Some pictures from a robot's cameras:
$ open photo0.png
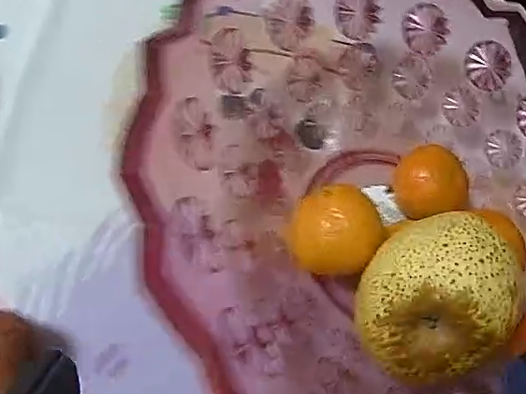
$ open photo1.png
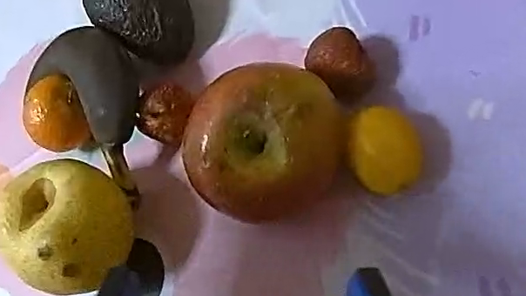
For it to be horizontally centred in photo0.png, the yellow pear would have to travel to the left.
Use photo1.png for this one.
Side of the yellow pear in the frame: left.
